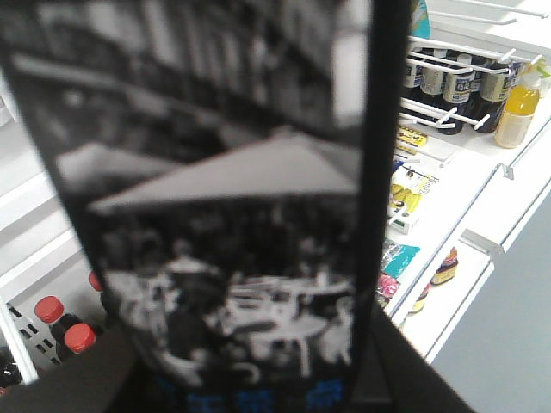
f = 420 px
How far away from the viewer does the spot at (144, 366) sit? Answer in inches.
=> About 3 in.
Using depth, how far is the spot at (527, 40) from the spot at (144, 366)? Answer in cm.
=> About 95 cm.
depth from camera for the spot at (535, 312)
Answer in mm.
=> About 1183 mm.
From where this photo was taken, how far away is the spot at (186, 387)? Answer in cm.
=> About 7 cm.
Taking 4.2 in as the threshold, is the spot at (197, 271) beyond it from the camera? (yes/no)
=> No.
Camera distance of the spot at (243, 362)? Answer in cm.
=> About 7 cm.
